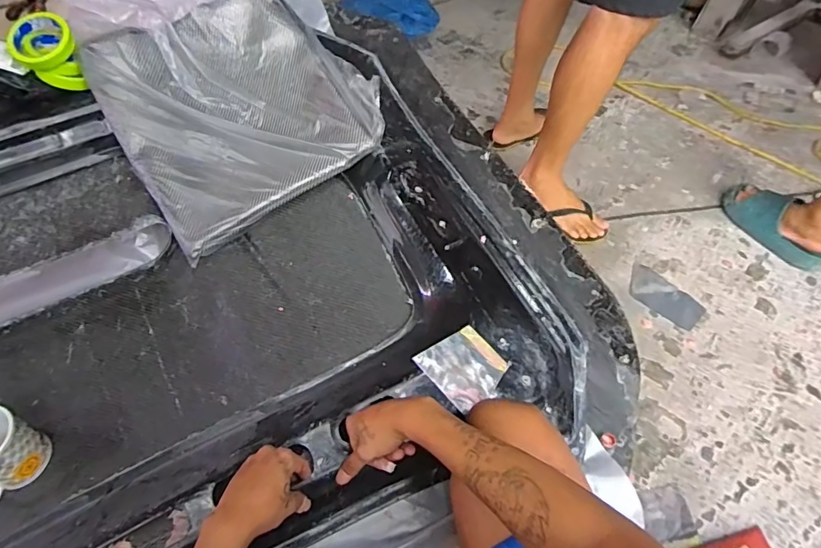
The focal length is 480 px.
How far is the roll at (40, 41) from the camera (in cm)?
78.9
